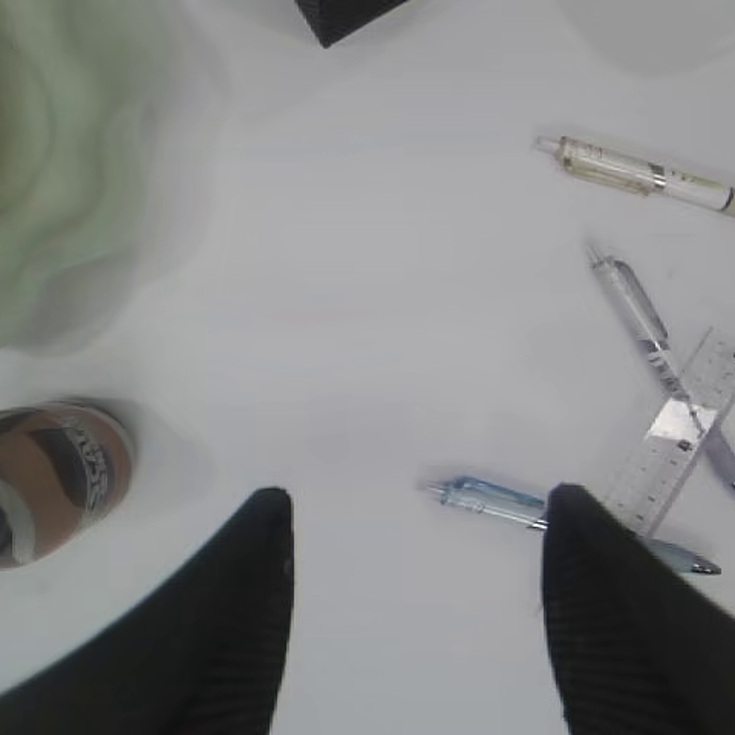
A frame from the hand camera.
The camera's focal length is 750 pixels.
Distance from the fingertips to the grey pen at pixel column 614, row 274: 26.0 cm.
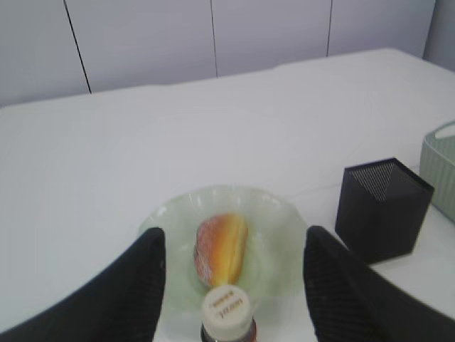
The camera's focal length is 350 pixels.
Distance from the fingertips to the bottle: 11.4 cm.
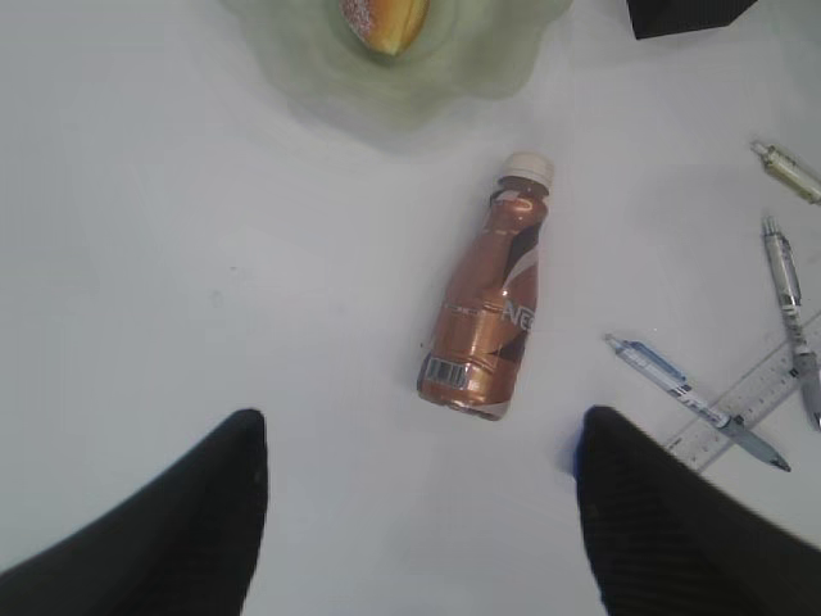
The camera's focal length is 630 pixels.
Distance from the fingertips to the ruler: 38.1 cm.
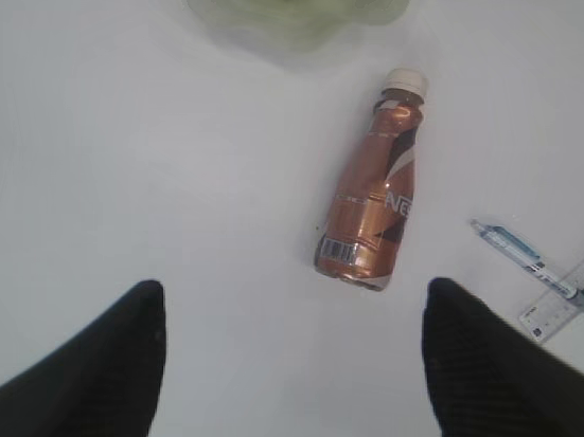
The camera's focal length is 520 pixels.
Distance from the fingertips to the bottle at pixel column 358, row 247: 24.4 cm.
